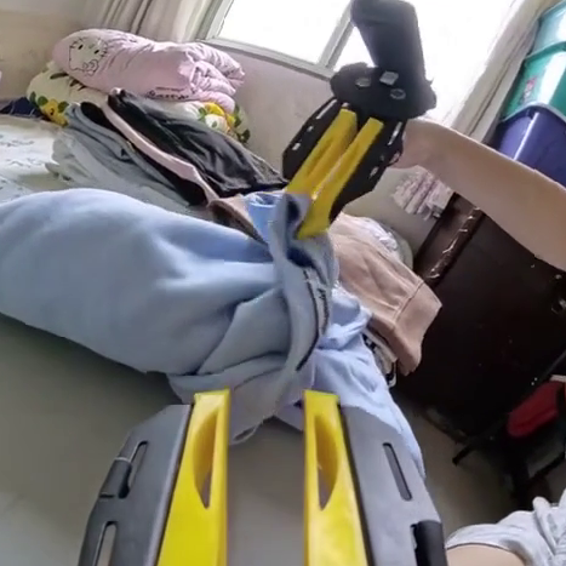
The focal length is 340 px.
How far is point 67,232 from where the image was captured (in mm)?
186

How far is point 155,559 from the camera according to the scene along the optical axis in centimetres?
5.0

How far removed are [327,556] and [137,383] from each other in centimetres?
19.9

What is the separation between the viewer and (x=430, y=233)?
143.3 centimetres

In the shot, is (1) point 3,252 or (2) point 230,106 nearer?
(1) point 3,252

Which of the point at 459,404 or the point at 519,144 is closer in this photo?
the point at 519,144

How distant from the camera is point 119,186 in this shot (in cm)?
54.8

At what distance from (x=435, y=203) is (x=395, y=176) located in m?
0.262

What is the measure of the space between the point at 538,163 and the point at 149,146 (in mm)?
1065

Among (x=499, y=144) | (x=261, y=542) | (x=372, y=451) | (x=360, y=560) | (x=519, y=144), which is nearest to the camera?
(x=360, y=560)

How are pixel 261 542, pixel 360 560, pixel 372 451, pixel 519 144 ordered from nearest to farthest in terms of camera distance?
pixel 360 560 < pixel 372 451 < pixel 261 542 < pixel 519 144

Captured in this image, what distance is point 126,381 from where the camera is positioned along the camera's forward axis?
0.706 ft

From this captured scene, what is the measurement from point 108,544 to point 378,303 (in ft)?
1.536

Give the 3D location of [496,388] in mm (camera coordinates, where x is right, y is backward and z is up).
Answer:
(812, -1096, -345)

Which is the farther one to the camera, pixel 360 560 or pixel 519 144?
pixel 519 144

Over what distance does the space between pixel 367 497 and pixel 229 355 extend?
127 millimetres

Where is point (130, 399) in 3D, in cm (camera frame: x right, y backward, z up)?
(-10.3, -20.3, -7.3)

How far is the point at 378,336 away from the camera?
458 millimetres

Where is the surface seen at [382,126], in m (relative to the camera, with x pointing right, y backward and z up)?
(0.070, -0.234, 0.115)

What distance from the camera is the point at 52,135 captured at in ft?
3.127

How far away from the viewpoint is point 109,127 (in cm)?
57.6

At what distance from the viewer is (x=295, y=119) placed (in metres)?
1.599

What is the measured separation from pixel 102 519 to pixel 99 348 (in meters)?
0.156
